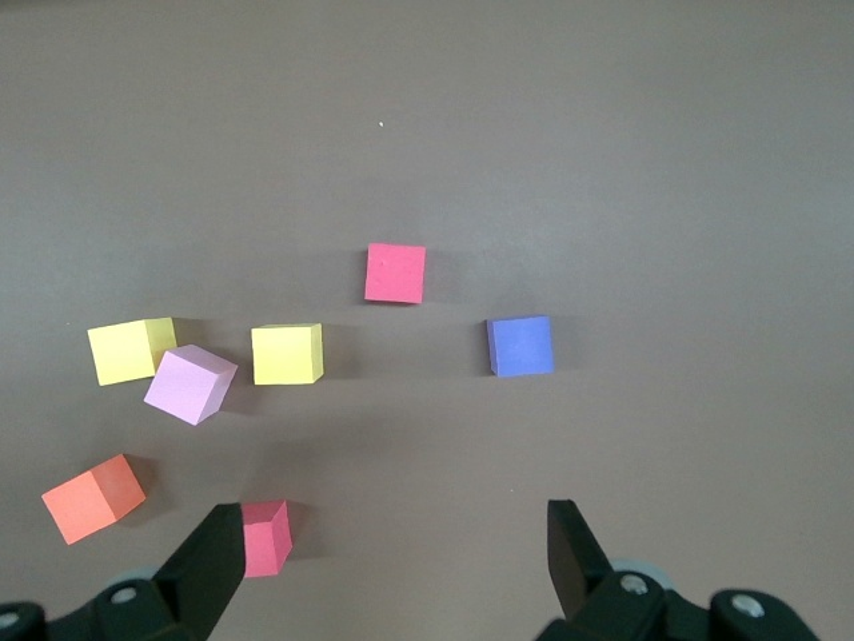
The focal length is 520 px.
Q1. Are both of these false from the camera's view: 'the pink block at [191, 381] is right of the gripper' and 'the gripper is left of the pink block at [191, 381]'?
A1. yes

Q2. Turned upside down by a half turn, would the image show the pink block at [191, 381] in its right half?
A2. yes

